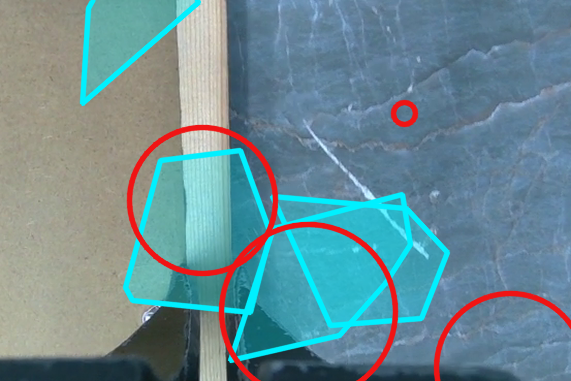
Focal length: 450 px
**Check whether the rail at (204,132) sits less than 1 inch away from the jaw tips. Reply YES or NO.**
NO

